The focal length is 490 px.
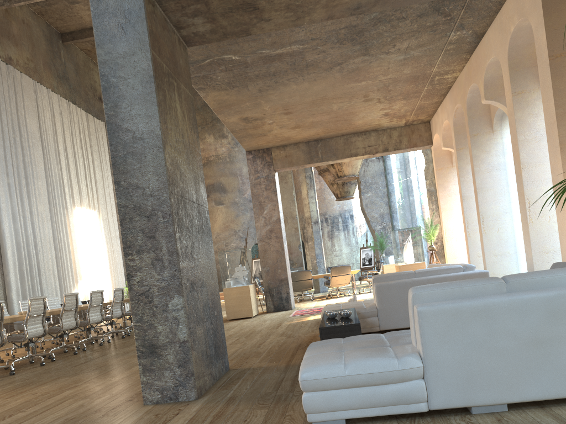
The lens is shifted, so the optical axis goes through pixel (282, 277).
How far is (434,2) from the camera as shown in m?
5.76

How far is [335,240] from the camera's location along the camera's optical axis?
2460 cm

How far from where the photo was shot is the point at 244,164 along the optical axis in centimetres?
2561

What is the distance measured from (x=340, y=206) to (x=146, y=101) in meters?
21.3

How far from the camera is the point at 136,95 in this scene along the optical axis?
3787 mm

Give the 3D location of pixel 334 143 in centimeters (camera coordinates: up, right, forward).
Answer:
(309, 119, 1122)

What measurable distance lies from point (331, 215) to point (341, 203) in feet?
2.44

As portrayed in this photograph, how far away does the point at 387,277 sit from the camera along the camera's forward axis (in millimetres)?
6003

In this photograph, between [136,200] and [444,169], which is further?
[444,169]

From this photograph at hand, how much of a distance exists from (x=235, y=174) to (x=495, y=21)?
1982 cm

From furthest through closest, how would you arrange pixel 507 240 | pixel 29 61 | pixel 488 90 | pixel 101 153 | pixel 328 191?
1. pixel 328 191
2. pixel 101 153
3. pixel 29 61
4. pixel 507 240
5. pixel 488 90

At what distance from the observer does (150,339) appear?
382 centimetres

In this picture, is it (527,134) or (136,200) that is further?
(527,134)

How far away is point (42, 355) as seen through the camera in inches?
291

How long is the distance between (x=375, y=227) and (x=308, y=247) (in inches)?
308

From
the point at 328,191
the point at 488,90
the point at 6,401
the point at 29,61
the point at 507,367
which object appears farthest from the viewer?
the point at 328,191

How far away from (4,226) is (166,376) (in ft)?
42.9

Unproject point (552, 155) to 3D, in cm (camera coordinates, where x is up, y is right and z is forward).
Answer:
(133, 292, 526)

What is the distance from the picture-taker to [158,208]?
12.4 feet

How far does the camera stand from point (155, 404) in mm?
3805

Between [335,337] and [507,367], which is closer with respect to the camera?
[507,367]

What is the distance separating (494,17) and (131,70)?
5.03 m

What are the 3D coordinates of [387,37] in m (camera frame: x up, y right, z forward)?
(3.22, 1.40, 6.52)
